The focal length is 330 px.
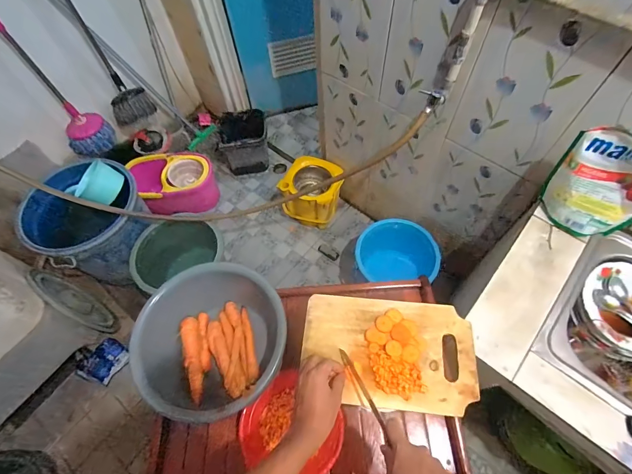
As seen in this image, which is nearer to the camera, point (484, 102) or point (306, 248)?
point (484, 102)

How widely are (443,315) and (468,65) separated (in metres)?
0.588

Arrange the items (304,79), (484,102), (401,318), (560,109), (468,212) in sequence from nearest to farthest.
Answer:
(401,318) → (560,109) → (484,102) → (468,212) → (304,79)

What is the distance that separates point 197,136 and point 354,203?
41.69 inches

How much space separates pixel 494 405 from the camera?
3.857ft

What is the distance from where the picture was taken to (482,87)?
802 millimetres

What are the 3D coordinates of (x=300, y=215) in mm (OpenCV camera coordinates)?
(-73, -100, 1586)

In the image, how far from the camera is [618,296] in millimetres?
770

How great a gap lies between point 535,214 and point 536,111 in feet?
0.803

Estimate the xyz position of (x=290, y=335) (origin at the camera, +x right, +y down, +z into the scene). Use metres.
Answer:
(-0.064, 0.248, 0.830)

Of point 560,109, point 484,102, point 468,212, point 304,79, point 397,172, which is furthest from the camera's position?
point 304,79

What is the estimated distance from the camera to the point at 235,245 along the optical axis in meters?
1.631

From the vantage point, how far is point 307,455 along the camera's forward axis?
1.433 feet

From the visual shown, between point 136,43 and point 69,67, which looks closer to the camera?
point 69,67

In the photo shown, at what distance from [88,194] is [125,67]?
66.2 cm

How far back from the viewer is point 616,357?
0.736m

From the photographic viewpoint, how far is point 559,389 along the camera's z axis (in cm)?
64.8

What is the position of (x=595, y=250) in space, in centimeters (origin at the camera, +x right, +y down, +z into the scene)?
(65.5, 3.1, 77.9)

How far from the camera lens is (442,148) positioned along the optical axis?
101.9 centimetres

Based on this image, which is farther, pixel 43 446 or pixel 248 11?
pixel 248 11

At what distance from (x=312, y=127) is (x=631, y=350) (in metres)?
1.667

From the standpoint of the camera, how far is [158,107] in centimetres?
172.9

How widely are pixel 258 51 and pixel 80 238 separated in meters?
1.218
